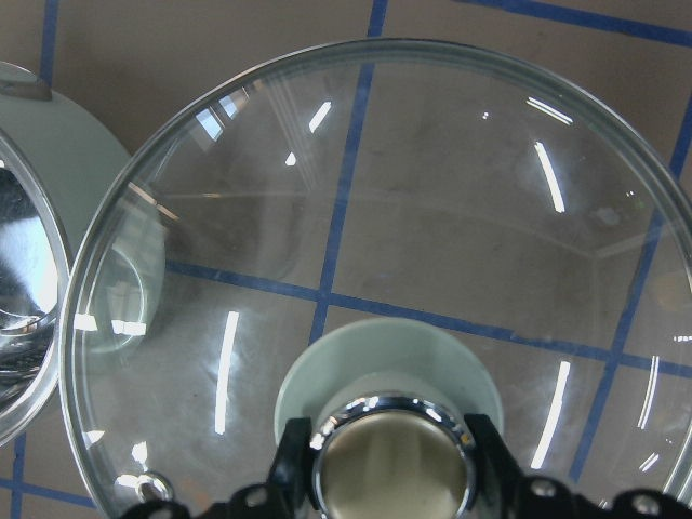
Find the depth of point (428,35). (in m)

0.360

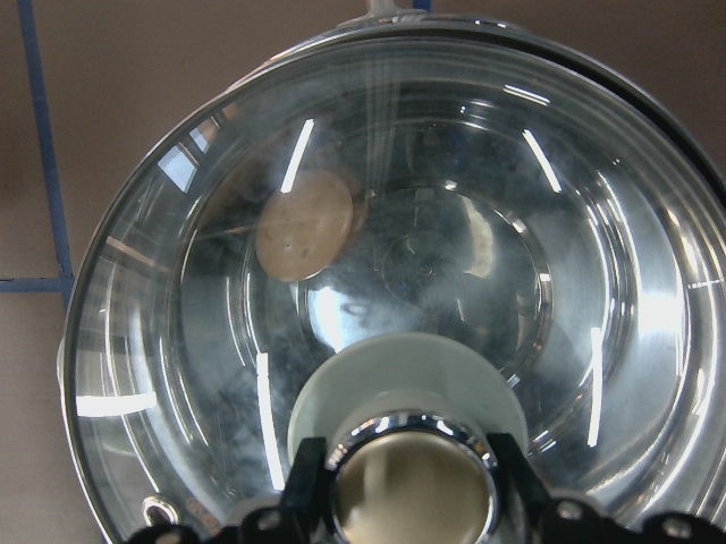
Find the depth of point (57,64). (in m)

0.322

